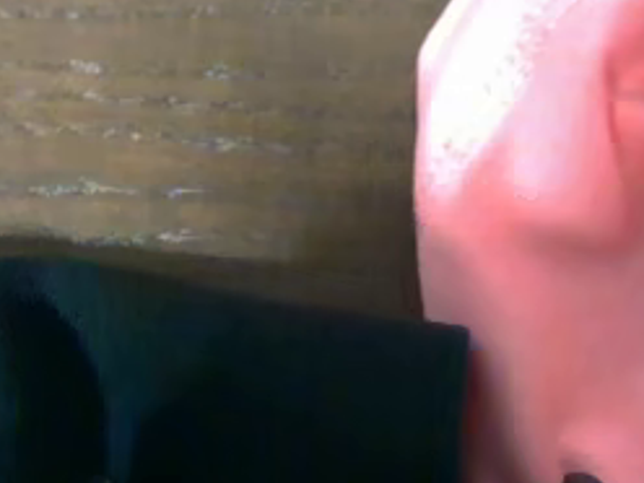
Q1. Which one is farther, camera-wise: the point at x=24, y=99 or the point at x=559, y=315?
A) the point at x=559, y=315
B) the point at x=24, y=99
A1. B

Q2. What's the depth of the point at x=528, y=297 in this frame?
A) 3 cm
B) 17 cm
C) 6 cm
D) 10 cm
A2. D

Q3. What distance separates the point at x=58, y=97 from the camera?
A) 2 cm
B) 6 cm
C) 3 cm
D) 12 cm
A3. D

